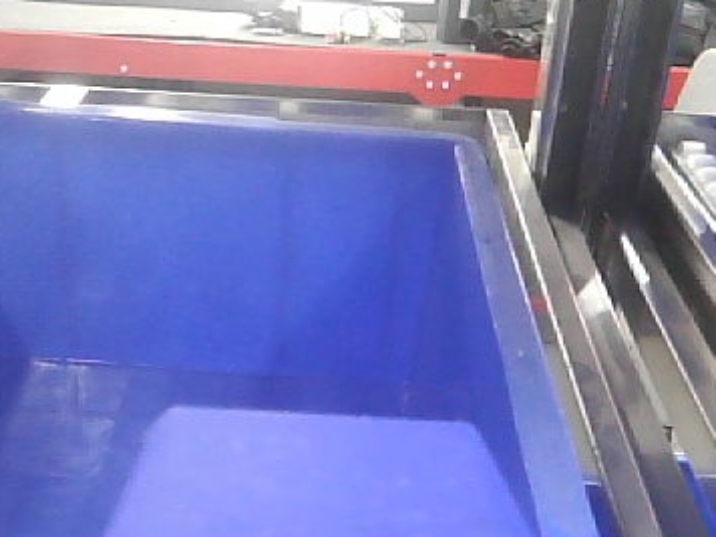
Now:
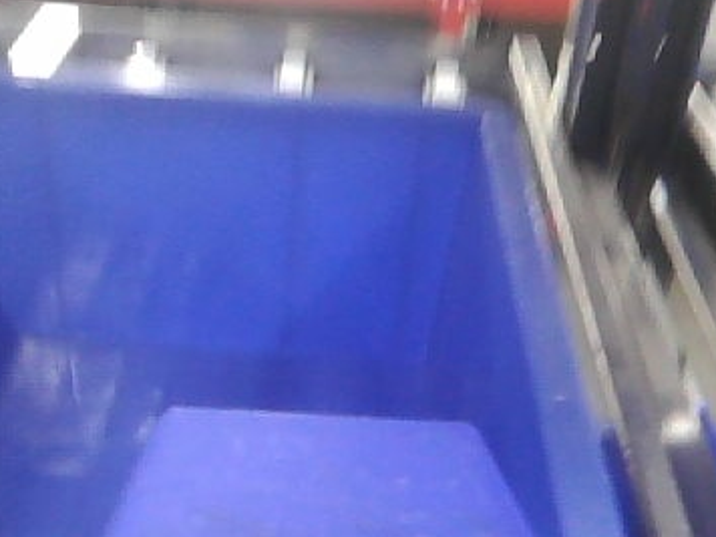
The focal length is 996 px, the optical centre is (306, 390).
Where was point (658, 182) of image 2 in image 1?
[626, 235]
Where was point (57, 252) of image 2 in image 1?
[66, 277]
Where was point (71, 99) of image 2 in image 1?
[82, 127]
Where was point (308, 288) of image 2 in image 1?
[301, 312]
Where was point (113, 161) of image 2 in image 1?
[122, 191]
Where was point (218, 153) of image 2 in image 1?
[219, 184]
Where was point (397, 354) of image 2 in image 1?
[384, 376]
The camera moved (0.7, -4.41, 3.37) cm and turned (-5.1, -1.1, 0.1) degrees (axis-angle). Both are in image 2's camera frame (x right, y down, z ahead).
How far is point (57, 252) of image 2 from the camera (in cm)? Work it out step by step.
Match in image 1: (66, 277)
Lens distortion: small
Without the rotation = (66, 277) rotated by (5.1, 1.1, -0.1) degrees = (83, 187)
Shift in y = 187 - 252 = -65 px
Pixels from centre = 187 - 390 = -203 px
Depth = (focal length × move down - pixels from centre × move ahead) / shift = (996 × (-4.41) - (-203) × 3.37) / (-65) = (-4392.36 - (-684.11)) / (-65) = -3708.25 / (-65) = 57.0 cm
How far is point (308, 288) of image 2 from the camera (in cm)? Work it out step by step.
Match in image 1: (301, 312)
Lens distortion: small
Without the rotation = (301, 312) rotated by (5.1, 1.1, -0.1) degrees = (320, 222)
Shift in y = 222 - 288 = -66 px
Pixels from centre = 222 - 390 = -168 px
Depth = (focal length × move down - pixels from centre × move ahead) / shift = (996 × (-4.41) - (-168) × 3.37) / (-66) = (-4392.36 - (-566.16)) / (-66) = -3826.2 / (-66) = 58.0 cm
